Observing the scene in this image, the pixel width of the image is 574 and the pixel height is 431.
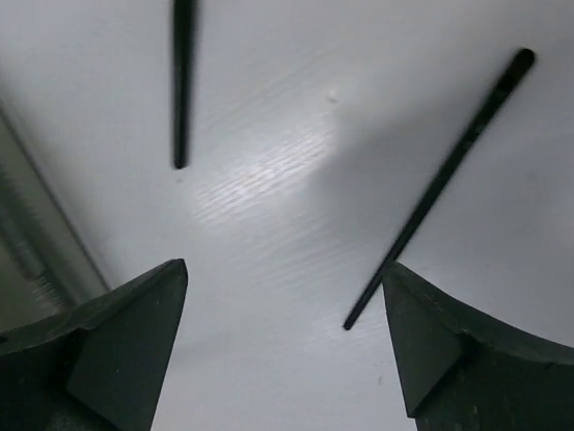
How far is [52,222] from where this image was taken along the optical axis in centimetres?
28.5

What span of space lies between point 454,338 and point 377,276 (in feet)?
0.525

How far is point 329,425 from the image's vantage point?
0.277 meters

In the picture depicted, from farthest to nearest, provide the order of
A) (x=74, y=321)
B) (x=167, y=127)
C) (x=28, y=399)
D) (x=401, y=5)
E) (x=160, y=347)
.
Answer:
(x=167, y=127) > (x=401, y=5) > (x=160, y=347) > (x=74, y=321) > (x=28, y=399)

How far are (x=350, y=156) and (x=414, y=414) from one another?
14.6 centimetres

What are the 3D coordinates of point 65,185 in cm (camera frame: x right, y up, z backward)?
(-15.7, 2.1, -29.2)

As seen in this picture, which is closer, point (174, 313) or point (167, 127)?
point (174, 313)

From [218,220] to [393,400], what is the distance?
0.528 ft

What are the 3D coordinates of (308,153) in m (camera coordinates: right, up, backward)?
(0.013, 0.035, -0.232)

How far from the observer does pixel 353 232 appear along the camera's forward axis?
0.236m

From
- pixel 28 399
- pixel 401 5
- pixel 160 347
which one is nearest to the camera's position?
pixel 28 399

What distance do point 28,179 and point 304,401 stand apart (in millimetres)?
244

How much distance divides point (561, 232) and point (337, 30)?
155 millimetres

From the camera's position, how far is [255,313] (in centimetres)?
27.1

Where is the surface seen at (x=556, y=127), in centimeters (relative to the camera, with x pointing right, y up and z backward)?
(13.1, 4.3, -19.2)

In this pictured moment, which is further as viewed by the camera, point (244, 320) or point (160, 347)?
point (244, 320)

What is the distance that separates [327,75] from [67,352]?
18.5 centimetres

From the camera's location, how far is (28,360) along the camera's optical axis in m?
0.066

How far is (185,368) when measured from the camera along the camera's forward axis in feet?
0.991

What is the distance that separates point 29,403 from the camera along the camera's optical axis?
0.066m

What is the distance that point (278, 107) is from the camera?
231mm

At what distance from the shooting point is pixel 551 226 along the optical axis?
203 millimetres

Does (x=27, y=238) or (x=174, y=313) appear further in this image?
(x=27, y=238)
